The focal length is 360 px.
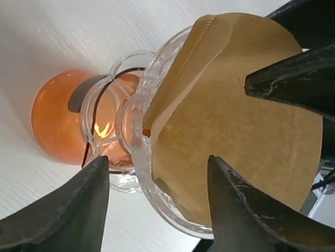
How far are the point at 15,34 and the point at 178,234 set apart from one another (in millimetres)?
275

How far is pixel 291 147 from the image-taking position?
0.615ft

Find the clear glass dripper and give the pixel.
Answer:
(173, 211)

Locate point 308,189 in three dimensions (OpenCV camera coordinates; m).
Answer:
(0.075, 0.034, 0.193)

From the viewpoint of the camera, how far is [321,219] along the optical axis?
0.56 meters

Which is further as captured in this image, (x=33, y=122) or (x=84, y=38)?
(x=84, y=38)

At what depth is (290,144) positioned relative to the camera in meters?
0.19

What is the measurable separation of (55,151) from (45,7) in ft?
0.43

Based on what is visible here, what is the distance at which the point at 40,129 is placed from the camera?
320 millimetres

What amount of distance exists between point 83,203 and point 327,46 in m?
0.11

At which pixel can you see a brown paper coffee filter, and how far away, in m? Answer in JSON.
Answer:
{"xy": [241, 118], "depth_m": 0.176}

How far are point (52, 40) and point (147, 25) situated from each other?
10.4cm

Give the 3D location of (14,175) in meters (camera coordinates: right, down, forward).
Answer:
(-0.136, 0.044, 0.316)

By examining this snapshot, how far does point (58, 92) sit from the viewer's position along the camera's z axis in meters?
0.32

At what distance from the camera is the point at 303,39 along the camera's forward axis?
0.624 feet

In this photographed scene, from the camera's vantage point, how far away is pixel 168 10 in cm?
39.7

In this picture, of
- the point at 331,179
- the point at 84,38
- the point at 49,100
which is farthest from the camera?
the point at 331,179

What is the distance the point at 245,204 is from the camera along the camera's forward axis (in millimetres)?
93

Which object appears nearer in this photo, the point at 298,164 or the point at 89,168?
the point at 89,168
